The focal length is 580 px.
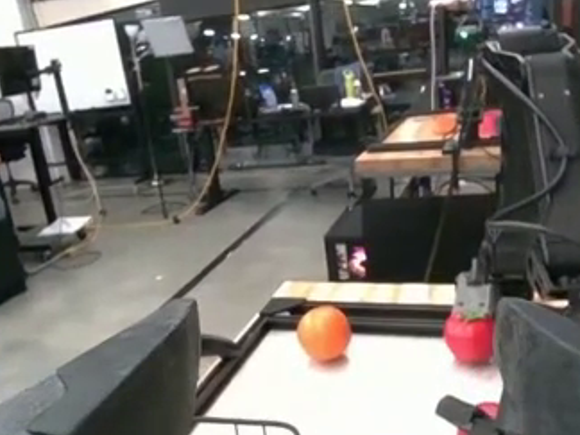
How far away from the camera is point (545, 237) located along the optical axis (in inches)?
19.88

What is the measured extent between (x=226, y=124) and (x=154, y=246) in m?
1.10

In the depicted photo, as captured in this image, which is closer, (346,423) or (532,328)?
(532,328)

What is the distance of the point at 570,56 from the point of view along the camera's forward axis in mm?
550

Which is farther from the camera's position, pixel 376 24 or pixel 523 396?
pixel 376 24

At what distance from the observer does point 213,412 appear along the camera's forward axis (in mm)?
718

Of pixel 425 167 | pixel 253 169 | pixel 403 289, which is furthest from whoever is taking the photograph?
pixel 253 169

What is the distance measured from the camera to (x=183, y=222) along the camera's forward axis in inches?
177.88

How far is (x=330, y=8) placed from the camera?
467.4cm

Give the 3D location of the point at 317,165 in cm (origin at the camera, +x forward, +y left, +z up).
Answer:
(492.6, -23.7, 43.7)

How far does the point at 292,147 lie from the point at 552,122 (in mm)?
4369

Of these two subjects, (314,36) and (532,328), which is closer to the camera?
(532,328)

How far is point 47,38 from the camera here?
4793 mm

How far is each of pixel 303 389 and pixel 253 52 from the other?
4378 millimetres

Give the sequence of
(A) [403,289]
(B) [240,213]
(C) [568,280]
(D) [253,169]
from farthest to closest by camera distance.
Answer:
(D) [253,169], (B) [240,213], (A) [403,289], (C) [568,280]

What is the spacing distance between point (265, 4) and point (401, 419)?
14.991ft

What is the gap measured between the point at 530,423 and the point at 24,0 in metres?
6.01

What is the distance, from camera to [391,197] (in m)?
2.02

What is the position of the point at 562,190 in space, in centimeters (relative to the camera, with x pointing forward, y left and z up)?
(52.0, -24.7, 2.4)

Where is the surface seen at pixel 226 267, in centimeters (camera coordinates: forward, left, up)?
(345.1, 37.6, -29.9)

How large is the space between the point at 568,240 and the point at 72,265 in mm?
3769

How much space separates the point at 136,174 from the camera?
17.126ft

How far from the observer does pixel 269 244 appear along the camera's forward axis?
3.75m
